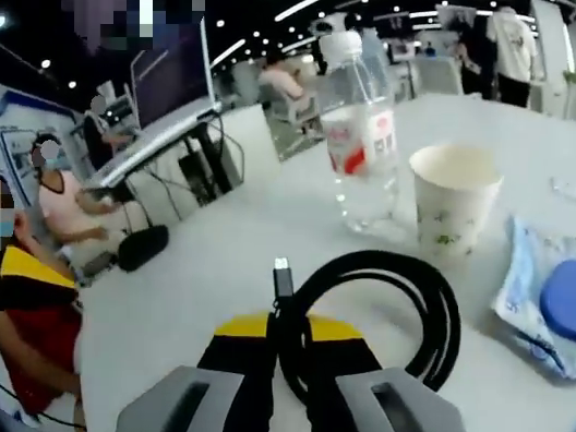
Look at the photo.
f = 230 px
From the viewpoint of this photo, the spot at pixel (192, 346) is 16 cm away.
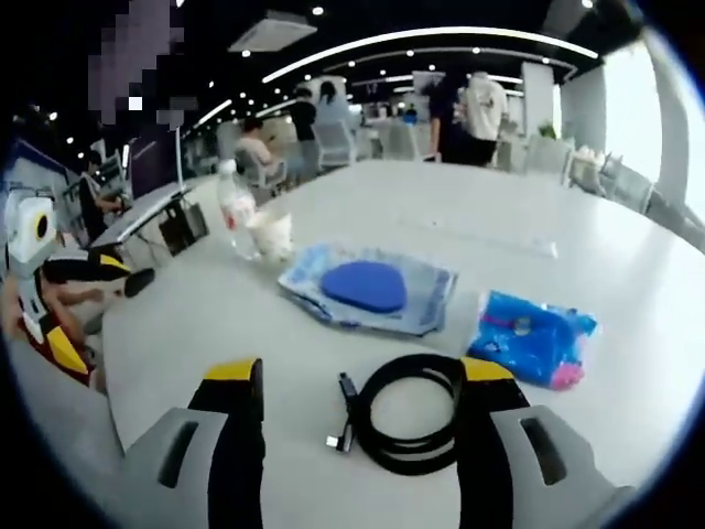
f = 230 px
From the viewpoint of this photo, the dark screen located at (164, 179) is 46 cm away.
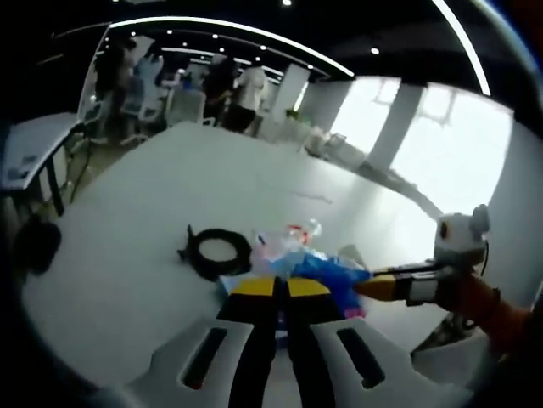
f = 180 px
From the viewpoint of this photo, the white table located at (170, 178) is 39 cm away.
